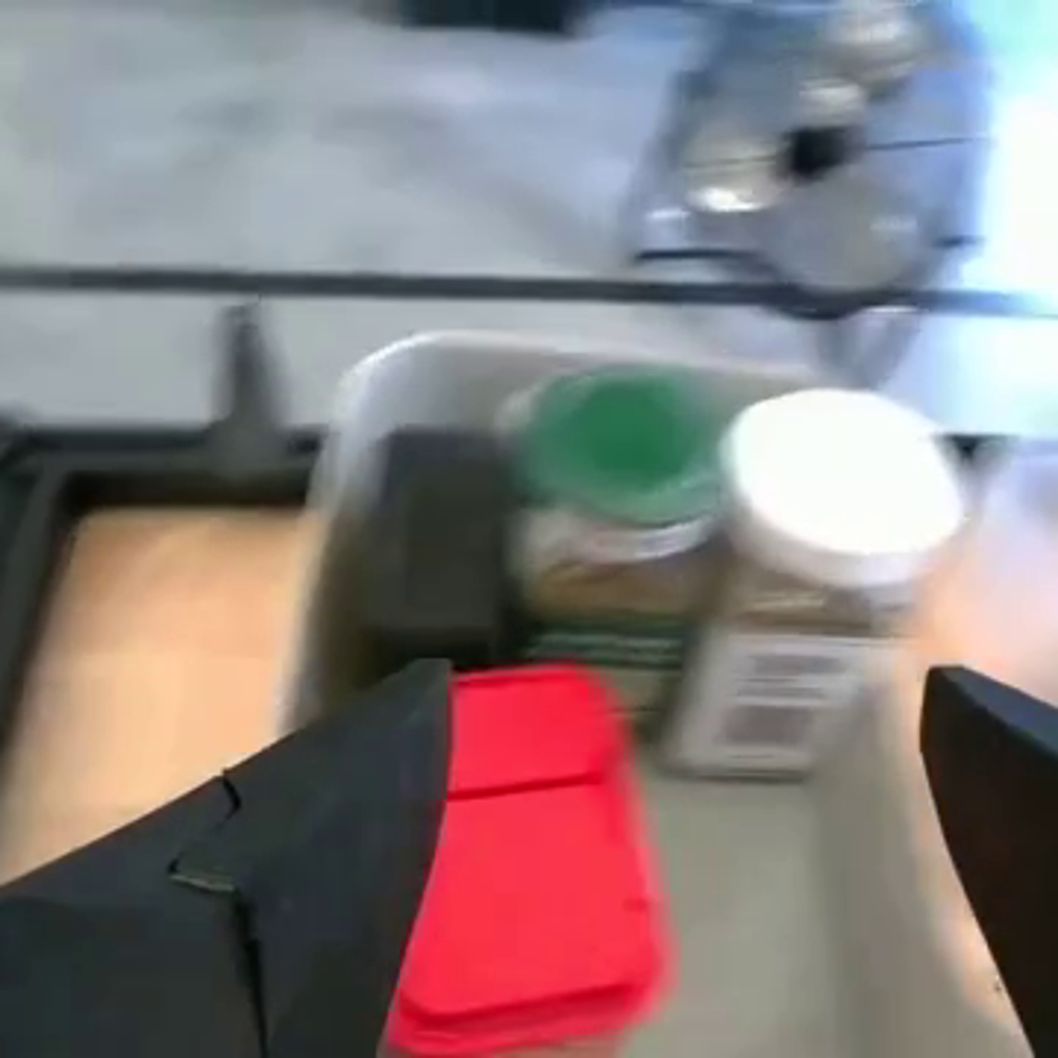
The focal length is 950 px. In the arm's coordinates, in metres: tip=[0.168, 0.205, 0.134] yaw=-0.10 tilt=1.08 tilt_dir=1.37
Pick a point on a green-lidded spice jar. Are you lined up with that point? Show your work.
Green-lidded spice jar: at (618, 430)
Where the gripper would land if it went straight down: (589, 904)
Offset right in the image: about 0.002 m
Offset up in the image: about 0.091 m
Image right, in the arm's axes = (cos(yaw), sin(yaw)) = (cos(-0.10), sin(-0.10)) = (0.995, -0.100)
Image up, in the arm's axes = (-sin(yaw), cos(yaw)) = (0.100, 0.995)
Move = offset right * image right + offset up * image up = 0.002 * (0.995, -0.100) + 0.091 * (0.100, 0.995) = (0.011, 0.090) m
Goal = tip + move = (0.168, 0.205) + (0.011, 0.090) = (0.179, 0.295) m
Distance to move = sqrt(0.011^2 + 0.090^2) = 0.091 m
Lined up (within 0.02 m)? 0.091 >= 0.02, so no
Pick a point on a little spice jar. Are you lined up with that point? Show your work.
Little spice jar: at (839, 459)
Where the gripper would land if it went straight down: (589, 904)
Offset right in the image: about 0.047 m
Offset up in the image: about 0.085 m
Image right, in the arm's axes = (cos(yaw), sin(yaw)) = (cos(-0.10), sin(-0.10)) = (0.995, -0.100)
Image up, in the arm's axes = (-sin(yaw), cos(yaw)) = (0.100, 0.995)
Move = offset right * image right + offset up * image up = 0.047 * (0.995, -0.100) + 0.085 * (0.100, 0.995) = (0.055, 0.080) m
Goal = tip + move = (0.168, 0.205) + (0.055, 0.080) = (0.223, 0.285) m
Distance to move = sqrt(0.055^2 + 0.080^2) = 0.097 m
Lined up (within 0.02 m)? 0.097 >= 0.02, so no
